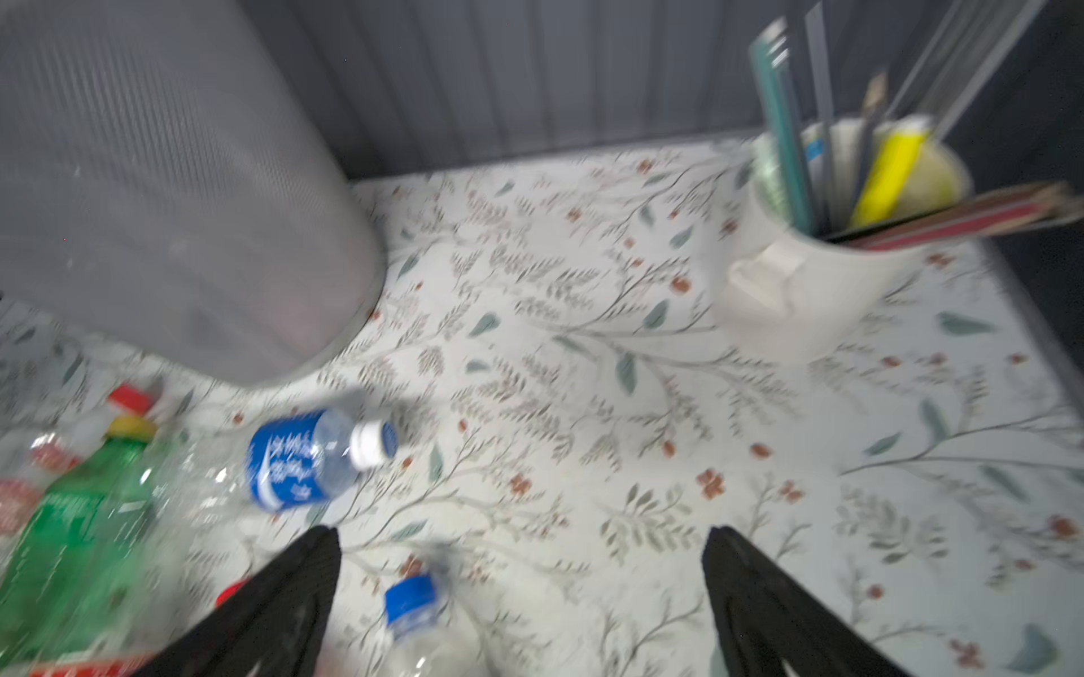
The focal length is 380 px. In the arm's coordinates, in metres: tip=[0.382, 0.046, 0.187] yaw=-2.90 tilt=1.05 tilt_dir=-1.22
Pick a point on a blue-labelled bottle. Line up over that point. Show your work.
Blue-labelled bottle: pixel (294, 463)
Going straight down, the gripper lands at: (571, 575)
Error right in the picture ≈ -0.173 m
Error up in the picture ≈ 0.060 m
Picture right, in the arm's axes = (cos(yaw), sin(yaw)) = (cos(-2.90), sin(-2.90)) = (-0.971, -0.239)
Picture up, in the arm's axes = (-sin(yaw), cos(yaw)) = (0.239, -0.971)
Move = error right × picture right + error up × picture up = -0.173 × (-0.971, -0.239) + 0.060 × (0.239, -0.971) = (0.182, -0.017) m
Goal = tip + move = (0.382, 0.046) + (0.182, -0.017) = (0.564, 0.029) m
Distance to move = √(0.182² + (-0.017)²) = 0.183 m
Lined up already (within 0.02 m)? 0.183 ≥ 0.02, so no
